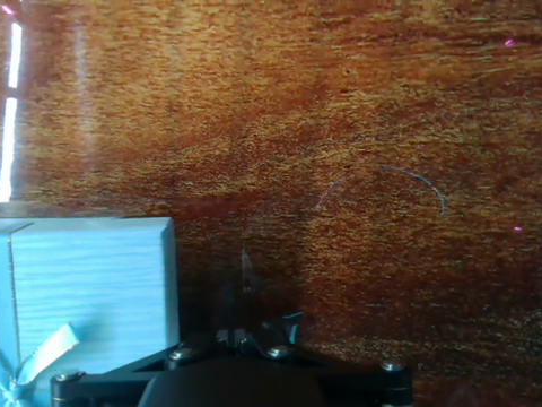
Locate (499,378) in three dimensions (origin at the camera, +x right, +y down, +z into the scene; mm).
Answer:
(117, 90, 272)

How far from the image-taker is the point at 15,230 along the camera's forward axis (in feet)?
0.778

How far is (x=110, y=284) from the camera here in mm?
230

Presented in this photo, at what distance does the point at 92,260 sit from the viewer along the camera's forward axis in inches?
8.98

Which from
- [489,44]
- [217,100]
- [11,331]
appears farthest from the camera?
[217,100]

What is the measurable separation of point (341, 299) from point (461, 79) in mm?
129

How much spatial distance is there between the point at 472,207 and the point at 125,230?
0.566ft

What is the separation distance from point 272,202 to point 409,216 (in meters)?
0.072

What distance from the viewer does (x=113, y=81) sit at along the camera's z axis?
0.292 m

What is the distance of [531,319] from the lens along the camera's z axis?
26.7 centimetres

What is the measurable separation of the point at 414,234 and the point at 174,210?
0.438ft

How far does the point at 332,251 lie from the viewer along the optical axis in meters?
0.280

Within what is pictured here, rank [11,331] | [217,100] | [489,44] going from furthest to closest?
[217,100] → [489,44] → [11,331]

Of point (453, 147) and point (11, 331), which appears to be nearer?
point (11, 331)

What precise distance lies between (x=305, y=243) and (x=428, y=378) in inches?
3.77

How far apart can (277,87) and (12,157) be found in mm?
169

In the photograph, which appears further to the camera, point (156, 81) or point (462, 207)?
point (156, 81)

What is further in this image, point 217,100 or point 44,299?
point 217,100

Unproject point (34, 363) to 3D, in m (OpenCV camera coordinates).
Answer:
(-0.107, 0.072, 0.227)

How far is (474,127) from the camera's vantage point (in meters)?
0.262

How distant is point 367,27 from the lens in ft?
0.871

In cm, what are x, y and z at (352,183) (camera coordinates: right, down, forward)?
(4.4, -1.1, 27.5)

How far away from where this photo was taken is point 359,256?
0.278 metres
